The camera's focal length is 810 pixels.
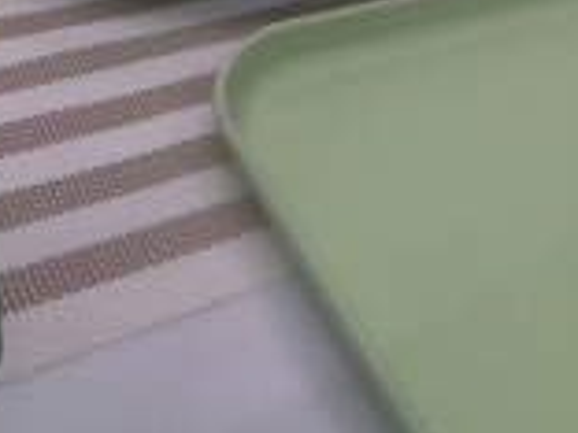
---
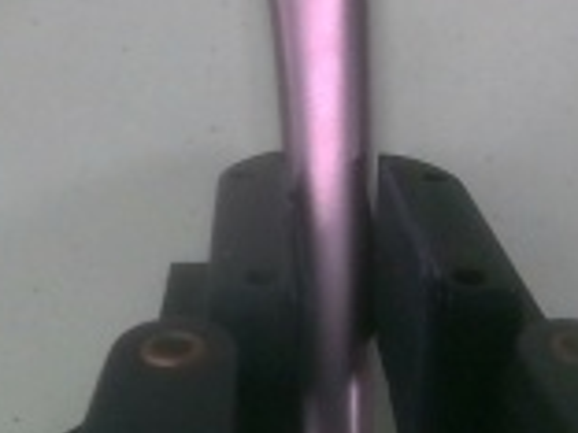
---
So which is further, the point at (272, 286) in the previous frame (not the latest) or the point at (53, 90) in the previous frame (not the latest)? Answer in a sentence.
Of the point at (272, 286) in the previous frame (not the latest) and the point at (53, 90) in the previous frame (not the latest), the one farther from the camera is the point at (53, 90) in the previous frame (not the latest).
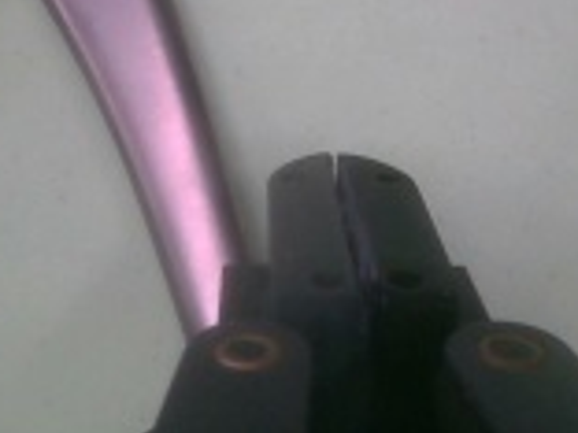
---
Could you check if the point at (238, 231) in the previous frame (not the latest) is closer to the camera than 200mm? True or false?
true
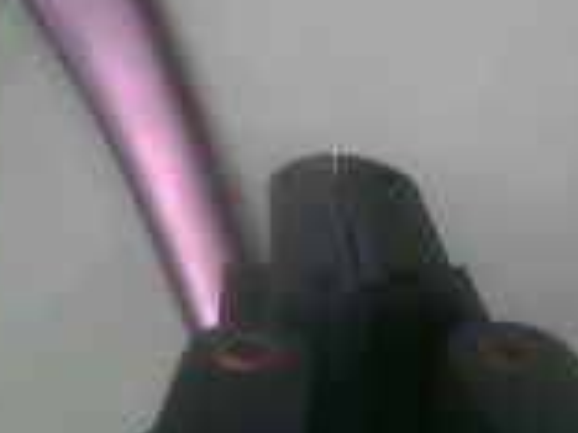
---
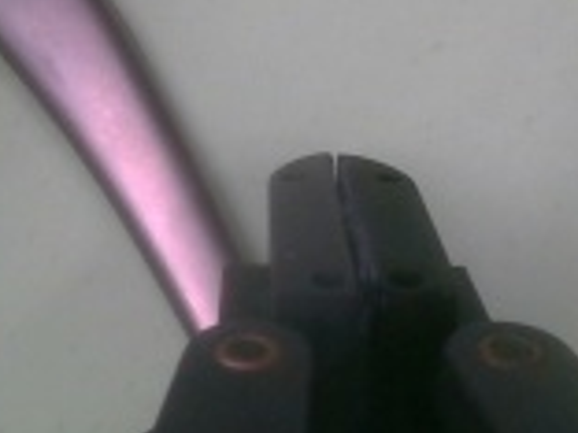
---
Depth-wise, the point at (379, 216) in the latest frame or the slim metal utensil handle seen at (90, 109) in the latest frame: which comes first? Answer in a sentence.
Checking the point at (379, 216) in the latest frame against the slim metal utensil handle seen at (90, 109) in the latest frame, the one with less depth is the point at (379, 216) in the latest frame.
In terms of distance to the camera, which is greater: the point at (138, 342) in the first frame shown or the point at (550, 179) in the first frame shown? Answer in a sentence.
Between the point at (138, 342) in the first frame shown and the point at (550, 179) in the first frame shown, the more distant from the lens is the point at (550, 179) in the first frame shown.
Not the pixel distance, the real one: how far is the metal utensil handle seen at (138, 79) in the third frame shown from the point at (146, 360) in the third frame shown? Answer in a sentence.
A string stretched from the metal utensil handle seen at (138, 79) in the third frame shown to the point at (146, 360) in the third frame shown would measure 41mm.
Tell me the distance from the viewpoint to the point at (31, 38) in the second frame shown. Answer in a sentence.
Looking through the camera, the point at (31, 38) in the second frame shown is about 115mm away.
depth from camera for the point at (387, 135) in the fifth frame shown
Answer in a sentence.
From the look of it, the point at (387, 135) in the fifth frame shown is 118mm from the camera.
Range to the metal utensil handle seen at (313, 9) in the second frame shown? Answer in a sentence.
The metal utensil handle seen at (313, 9) in the second frame shown has a depth from the camera of 102mm.
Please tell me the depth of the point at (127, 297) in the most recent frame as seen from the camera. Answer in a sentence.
The depth of the point at (127, 297) in the most recent frame is 116mm.
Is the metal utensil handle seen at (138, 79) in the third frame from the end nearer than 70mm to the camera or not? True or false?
false
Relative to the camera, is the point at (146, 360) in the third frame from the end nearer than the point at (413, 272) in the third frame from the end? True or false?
false
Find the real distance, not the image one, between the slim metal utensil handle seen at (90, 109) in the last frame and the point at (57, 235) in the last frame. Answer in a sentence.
The distance of the slim metal utensil handle seen at (90, 109) in the last frame from the point at (57, 235) in the last frame is about 19mm.
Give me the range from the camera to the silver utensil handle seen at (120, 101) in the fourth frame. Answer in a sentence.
The distance from the camera to the silver utensil handle seen at (120, 101) in the fourth frame is 116mm.
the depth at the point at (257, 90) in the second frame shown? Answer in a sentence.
The point at (257, 90) in the second frame shown lies at roughly 109mm from the camera.
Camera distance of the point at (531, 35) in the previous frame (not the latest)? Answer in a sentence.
Looking through the camera, the point at (531, 35) in the previous frame (not the latest) is about 122mm away.
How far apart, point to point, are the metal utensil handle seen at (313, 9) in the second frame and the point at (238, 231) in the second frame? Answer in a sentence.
The distance separating the metal utensil handle seen at (313, 9) in the second frame and the point at (238, 231) in the second frame is roughly 34mm.
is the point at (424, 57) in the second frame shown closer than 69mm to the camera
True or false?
false
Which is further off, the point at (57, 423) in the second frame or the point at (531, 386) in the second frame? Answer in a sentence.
In terms of distance to the camera, between the point at (57, 423) in the second frame and the point at (531, 386) in the second frame the larger belongs to the point at (57, 423) in the second frame.
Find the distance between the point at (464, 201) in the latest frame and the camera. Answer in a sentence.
The point at (464, 201) in the latest frame has a depth from the camera of 117mm.
